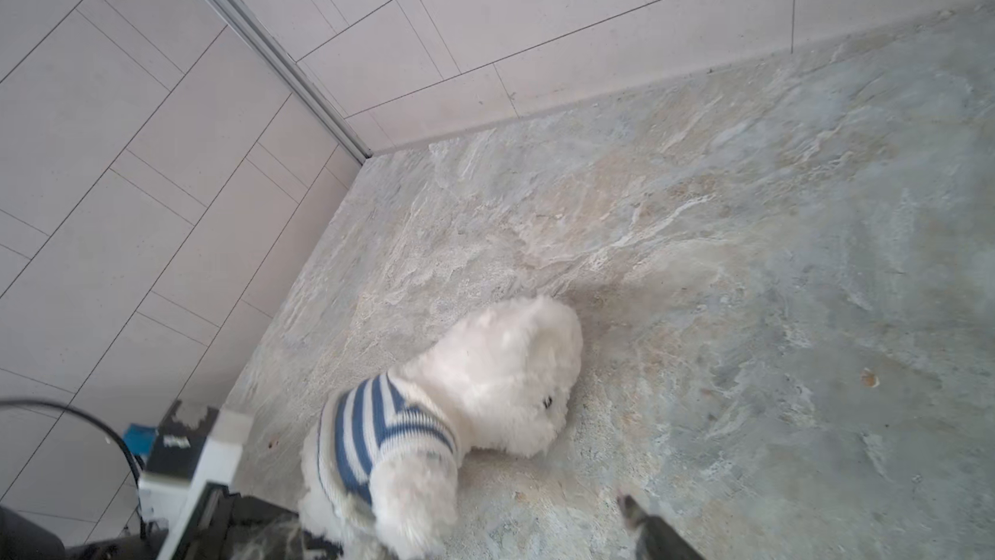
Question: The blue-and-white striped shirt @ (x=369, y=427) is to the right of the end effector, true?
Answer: no

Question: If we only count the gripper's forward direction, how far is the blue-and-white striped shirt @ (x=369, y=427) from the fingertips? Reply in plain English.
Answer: In the gripper's forward direction, the gap from the tips to the blue-and-white striped shirt @ (x=369, y=427) measures 14.4 centimeters.

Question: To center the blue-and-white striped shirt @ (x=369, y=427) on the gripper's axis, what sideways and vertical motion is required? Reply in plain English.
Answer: In the end effector's frame, pointing the fingers straight at the blue-and-white striped shirt @ (x=369, y=427) calls for a shift of 5.8 centimeters left and 9.6 centimeters down.

